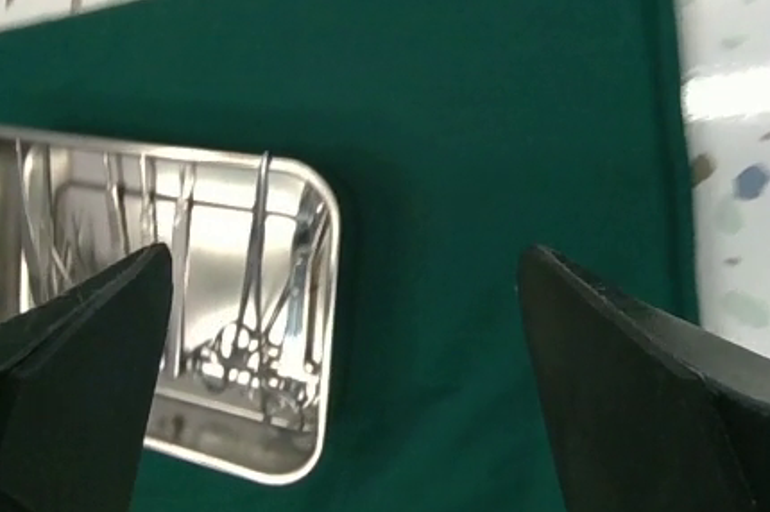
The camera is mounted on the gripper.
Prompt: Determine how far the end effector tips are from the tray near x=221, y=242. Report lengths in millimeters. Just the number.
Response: 256

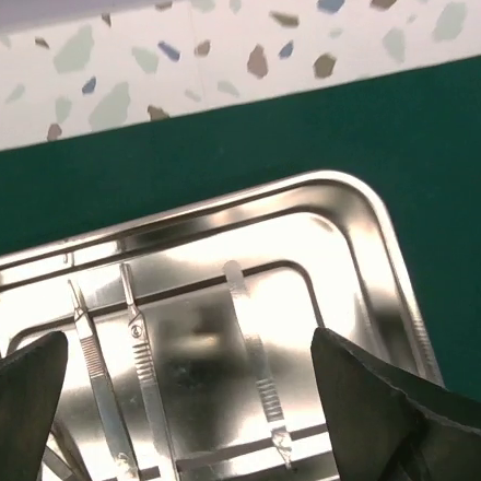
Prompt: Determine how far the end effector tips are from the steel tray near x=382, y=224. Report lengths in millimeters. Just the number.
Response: 105

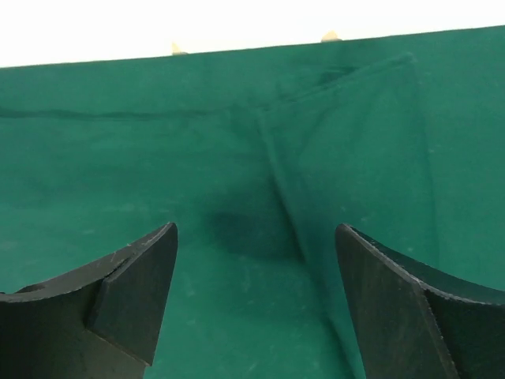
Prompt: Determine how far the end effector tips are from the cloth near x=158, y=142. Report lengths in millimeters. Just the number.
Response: 113

